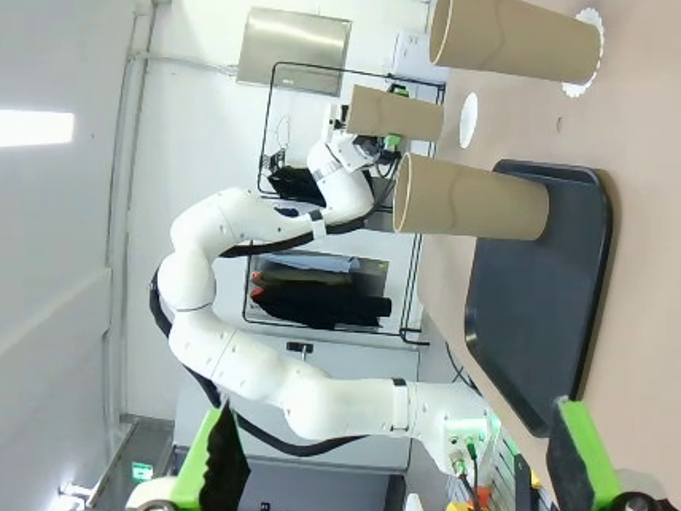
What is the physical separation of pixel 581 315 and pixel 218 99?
13.589 ft

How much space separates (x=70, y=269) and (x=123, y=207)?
2.738 feet

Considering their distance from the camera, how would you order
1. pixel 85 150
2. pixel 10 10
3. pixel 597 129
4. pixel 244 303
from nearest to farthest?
pixel 597 129 < pixel 10 10 < pixel 85 150 < pixel 244 303

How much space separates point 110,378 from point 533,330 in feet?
14.388

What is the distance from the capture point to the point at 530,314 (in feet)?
1.966

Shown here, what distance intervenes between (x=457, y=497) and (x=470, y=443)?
0.203 meters

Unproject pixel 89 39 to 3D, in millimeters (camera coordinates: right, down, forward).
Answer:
(-1598, -1349, 3236)

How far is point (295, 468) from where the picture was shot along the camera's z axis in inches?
191.29

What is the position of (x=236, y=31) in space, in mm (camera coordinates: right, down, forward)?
(-827, -1726, 4193)

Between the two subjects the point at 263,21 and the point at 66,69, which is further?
the point at 263,21

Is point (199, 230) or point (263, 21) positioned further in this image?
point (263, 21)

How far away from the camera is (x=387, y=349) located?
4.545 m

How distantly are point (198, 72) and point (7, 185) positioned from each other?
2.030 metres

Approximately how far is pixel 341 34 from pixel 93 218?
7.466 ft

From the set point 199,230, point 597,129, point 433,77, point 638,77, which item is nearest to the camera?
point 638,77

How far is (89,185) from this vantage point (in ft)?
12.045

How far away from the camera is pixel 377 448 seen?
465.5cm

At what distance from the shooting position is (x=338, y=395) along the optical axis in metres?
1.013

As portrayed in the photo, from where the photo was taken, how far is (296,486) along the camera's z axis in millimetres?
4886

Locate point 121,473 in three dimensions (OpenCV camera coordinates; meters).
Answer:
(-1.778, 1.731, 4.189)

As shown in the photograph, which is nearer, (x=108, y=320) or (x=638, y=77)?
(x=638, y=77)

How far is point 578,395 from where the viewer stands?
47.7cm

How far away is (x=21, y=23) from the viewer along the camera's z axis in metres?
2.415
